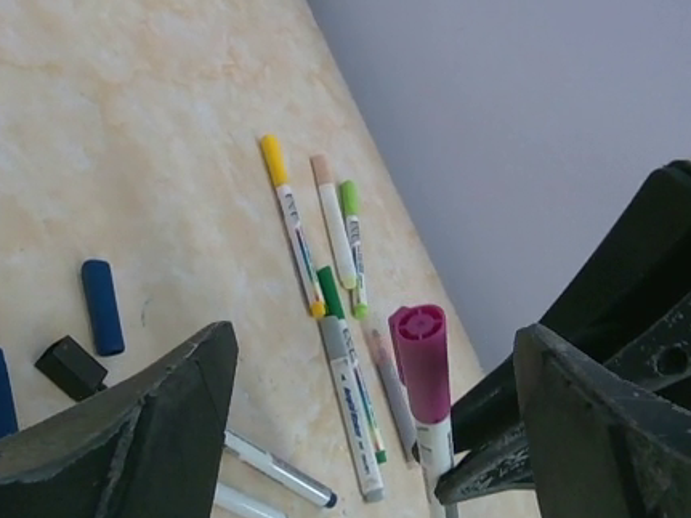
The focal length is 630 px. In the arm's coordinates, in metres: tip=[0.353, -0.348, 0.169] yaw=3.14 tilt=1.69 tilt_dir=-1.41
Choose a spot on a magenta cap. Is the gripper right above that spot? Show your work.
Magenta cap: at (416, 327)
Where the gripper would land: (376, 338)
Gap right in the picture: about -0.001 m
Gap up in the picture: about -0.004 m
Picture right, in the arm's axes = (cos(yaw), sin(yaw)) = (cos(3.14), sin(3.14)) = (-1.000, 0.002)
Picture up, in the arm's axes = (-sin(yaw), cos(yaw)) = (-0.002, -1.000)
Move = gap right * picture right + gap up * picture up = -0.001 * (-1.000, 0.002) + (-0.004) * (-0.002, -1.000) = (0.001, 0.004) m
Goal = tip + move = (0.353, -0.348) + (0.001, 0.004) = (0.354, -0.344) m
Length of the move = sqrt(0.001^2 + 0.004^2) = 0.004 m
Lined up (within 0.02 m)? 0.004 < 0.02, so yes
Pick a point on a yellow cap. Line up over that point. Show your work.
Yellow cap: at (270, 145)
Where the gripper would land: (376, 338)
Gap right in the picture: about 0.041 m (as if seen from straight overhead; perspective puts the point's pixel left of the landing spot)
Gap up in the picture: about 0.309 m
Picture right, in the arm's axes = (cos(yaw), sin(yaw)) = (cos(3.14), sin(3.14)) = (-1.000, 0.002)
Picture up, in the arm's axes = (-sin(yaw), cos(yaw)) = (-0.002, -1.000)
Move = gap right * picture right + gap up * picture up = 0.041 * (-1.000, 0.002) + 0.309 * (-0.002, -1.000) = (-0.042, -0.309) m
Goal = tip + move = (0.353, -0.348) + (-0.042, -0.309) = (0.311, -0.657) m
Length of the move = sqrt((-0.042)^2 + (-0.309)^2) = 0.312 m
Lined up before the move (within 0.02 m)? 0.312 >= 0.02, so no
